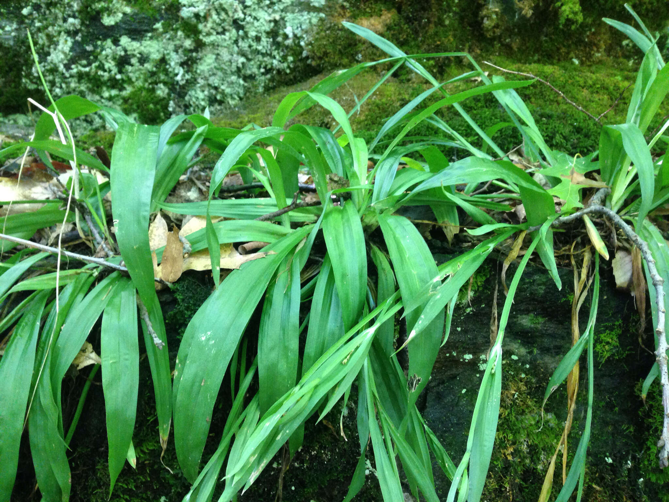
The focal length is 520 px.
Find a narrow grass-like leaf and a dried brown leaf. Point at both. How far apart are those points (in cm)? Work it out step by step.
Narrow grass-like leaf: pixel (136, 246), depth ≈ 37.7 cm
Dried brown leaf: pixel (639, 288), depth ≈ 44.8 cm
Difference in the image plane ≈ 40.5 cm
Depth difference = 44.8 - 37.7 = 7.1 cm
Distance = √(difference in the image plane² + depth difference²) = √(40.5² + 7.1²) = 41.1 cm
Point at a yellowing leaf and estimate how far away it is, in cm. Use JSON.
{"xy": [172, 257], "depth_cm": 43.9}
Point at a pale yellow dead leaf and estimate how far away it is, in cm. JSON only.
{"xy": [225, 258], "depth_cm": 44.8}
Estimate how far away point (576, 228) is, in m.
0.485
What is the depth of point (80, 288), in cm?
43.9
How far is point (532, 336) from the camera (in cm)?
47.4
